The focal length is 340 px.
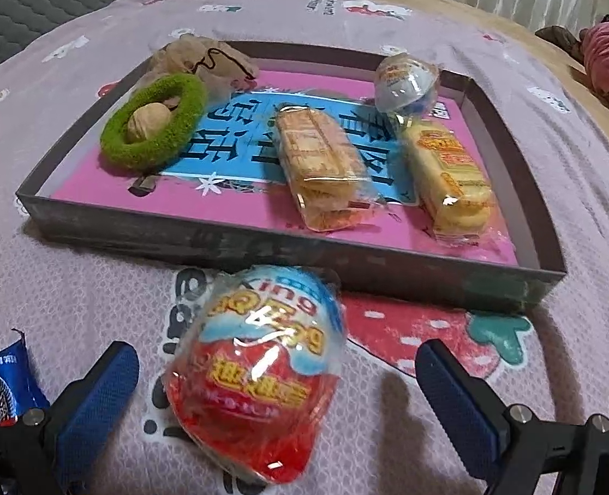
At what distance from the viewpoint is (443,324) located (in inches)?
5.72

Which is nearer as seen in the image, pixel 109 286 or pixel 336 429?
pixel 336 429

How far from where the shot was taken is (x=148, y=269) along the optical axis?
15.5 cm

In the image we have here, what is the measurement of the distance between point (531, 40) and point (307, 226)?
119.2 cm

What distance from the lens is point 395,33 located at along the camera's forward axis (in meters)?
0.40

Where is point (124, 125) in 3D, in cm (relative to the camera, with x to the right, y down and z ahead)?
(-12.3, -8.5, 19.8)

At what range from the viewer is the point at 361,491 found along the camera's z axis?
3.69 inches

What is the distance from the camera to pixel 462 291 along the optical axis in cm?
14.3

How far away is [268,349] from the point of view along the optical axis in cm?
8.8

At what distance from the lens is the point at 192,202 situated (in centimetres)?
18.1

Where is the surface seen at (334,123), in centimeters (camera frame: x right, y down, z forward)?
(1.9, -7.4, 19.0)

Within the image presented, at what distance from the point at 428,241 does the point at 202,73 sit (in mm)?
200

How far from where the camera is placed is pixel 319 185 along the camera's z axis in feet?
0.51

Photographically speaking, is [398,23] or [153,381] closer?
[153,381]

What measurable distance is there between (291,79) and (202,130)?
10.8 centimetres

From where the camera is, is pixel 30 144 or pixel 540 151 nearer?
pixel 30 144

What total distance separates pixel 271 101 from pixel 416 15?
53.2 centimetres
